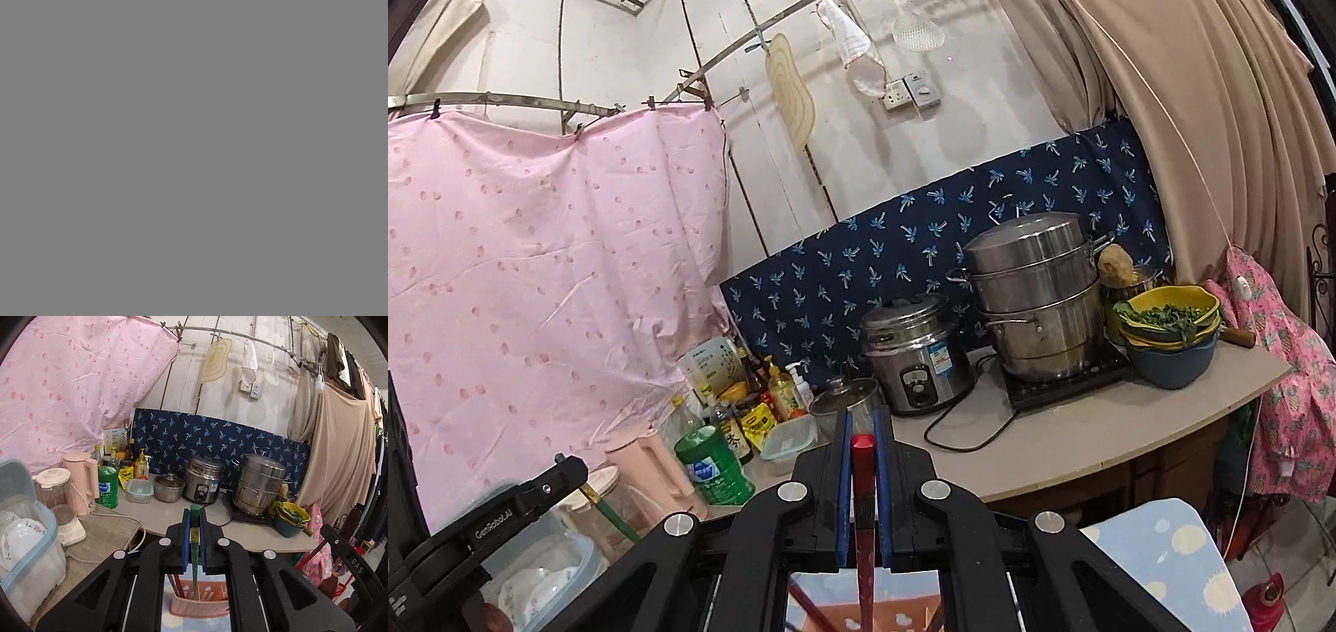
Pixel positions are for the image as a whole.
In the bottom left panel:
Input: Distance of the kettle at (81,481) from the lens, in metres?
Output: ~0.45 metres
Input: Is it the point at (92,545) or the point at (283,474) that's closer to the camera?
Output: the point at (92,545)
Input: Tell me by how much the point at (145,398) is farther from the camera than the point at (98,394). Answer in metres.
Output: ~0.51 metres
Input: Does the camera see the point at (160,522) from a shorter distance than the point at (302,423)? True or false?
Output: true
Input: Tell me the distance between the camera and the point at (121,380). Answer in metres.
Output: ~0.69 metres
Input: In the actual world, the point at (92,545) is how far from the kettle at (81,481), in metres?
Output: ~0.24 metres
